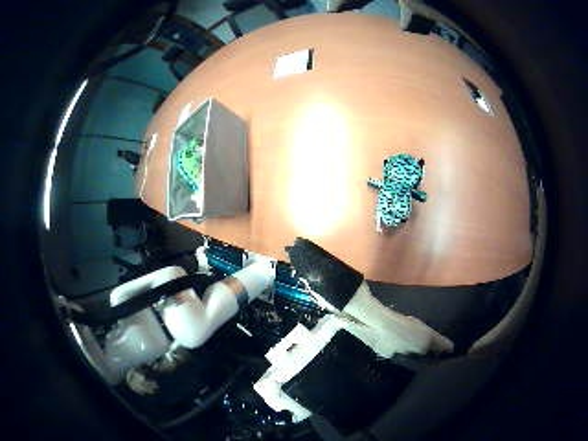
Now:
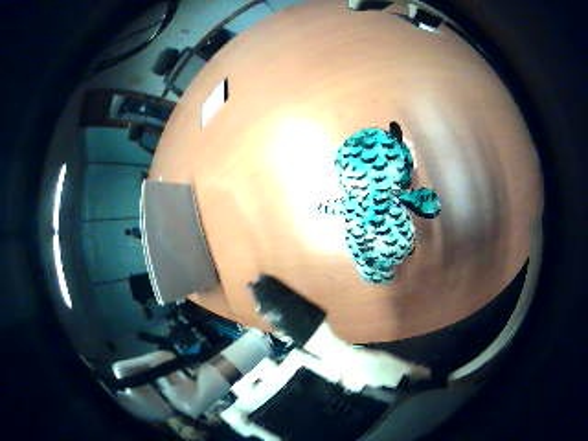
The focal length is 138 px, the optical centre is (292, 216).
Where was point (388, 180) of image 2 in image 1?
[410, 181]
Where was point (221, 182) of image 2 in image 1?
[287, 132]
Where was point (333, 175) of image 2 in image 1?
[382, 166]
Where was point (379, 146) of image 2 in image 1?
[413, 165]
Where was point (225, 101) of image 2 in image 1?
[307, 69]
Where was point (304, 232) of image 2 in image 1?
[349, 191]
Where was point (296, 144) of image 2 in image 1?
[363, 137]
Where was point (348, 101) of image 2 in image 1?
[402, 130]
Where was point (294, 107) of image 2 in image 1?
[370, 113]
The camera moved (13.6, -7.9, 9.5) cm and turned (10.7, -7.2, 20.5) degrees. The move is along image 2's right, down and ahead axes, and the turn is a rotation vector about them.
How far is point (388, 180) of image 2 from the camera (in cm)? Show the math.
Same point in image 1: (410, 181)
Lens distortion: too large to triangulate
Estimated depth ≈ 9.4 cm
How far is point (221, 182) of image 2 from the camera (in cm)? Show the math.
Same point in image 1: (287, 132)
Lens distortion: too large to triangulate
Estimated depth ≈ 30.9 cm
